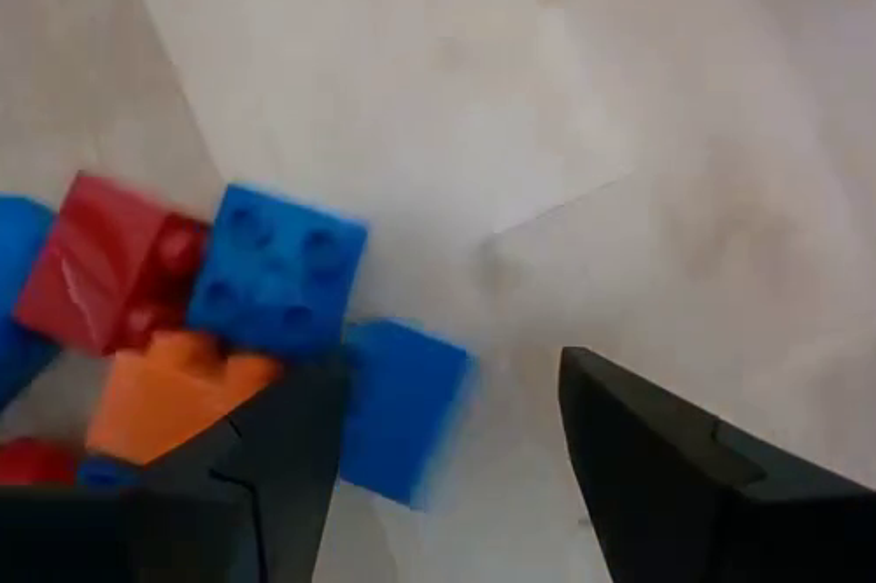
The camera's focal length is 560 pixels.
Q: Measure the width of the blue four-stud block seen at 279,268 from the image.
A: 31 mm
Q: Length of the straight line joining the small blue block seen at 400,412 and the blue four-stud block seen at 279,268?
A: 39 mm
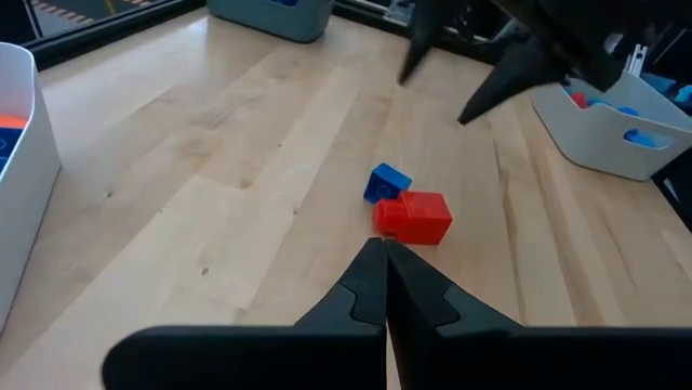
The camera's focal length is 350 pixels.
Q: Measure the width of the blue block seen at 386,183 from the image.
A: 27 mm
Q: Length of the straight line joining the blue block seen at 386,183 and the red block seen at 414,217?
A: 43 mm
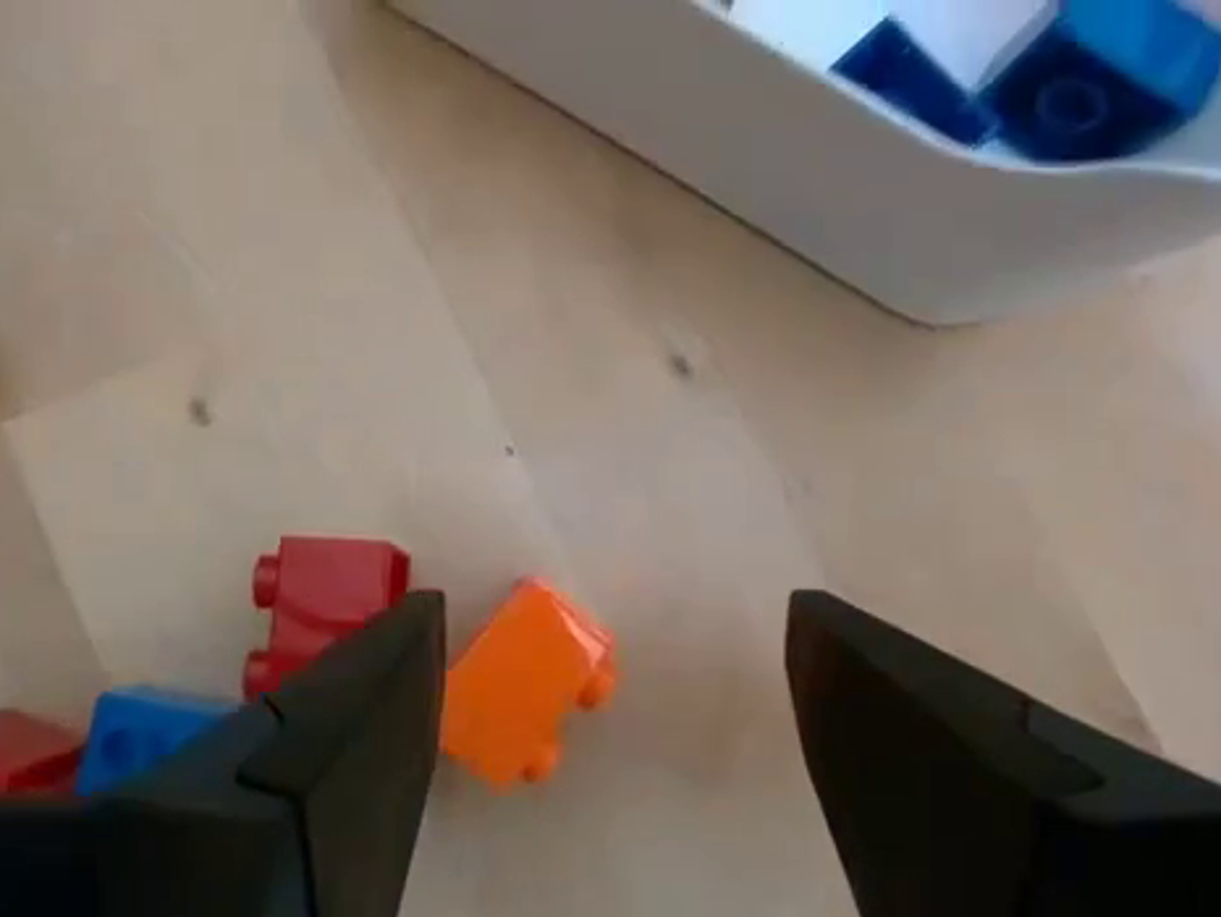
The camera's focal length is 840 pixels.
Q: Measure the width of the orange block seen at 520,685 from the image.
A: 21 mm
Q: Length of the straight line joining the red block seen at 323,601 and the orange block seen at 520,685?
A: 36 mm
